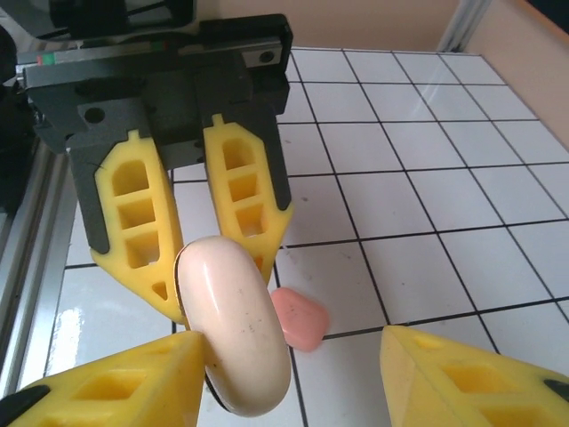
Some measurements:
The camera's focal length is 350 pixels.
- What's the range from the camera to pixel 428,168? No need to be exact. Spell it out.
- four hundred eighty-two millimetres
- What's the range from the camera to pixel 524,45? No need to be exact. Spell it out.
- six hundred fourteen millimetres
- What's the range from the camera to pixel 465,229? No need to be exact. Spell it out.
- four hundred twenty-six millimetres
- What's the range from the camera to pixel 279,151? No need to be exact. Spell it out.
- one hundred twenty-four millimetres
